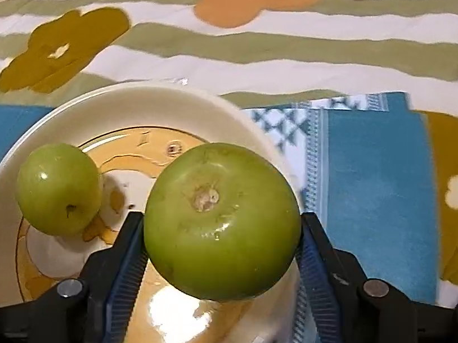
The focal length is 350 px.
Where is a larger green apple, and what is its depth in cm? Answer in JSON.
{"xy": [223, 213], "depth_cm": 9.2}
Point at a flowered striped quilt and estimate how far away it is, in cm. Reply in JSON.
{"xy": [257, 3], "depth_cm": 61.6}
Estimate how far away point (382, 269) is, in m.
0.167
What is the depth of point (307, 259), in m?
0.097
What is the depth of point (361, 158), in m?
0.207
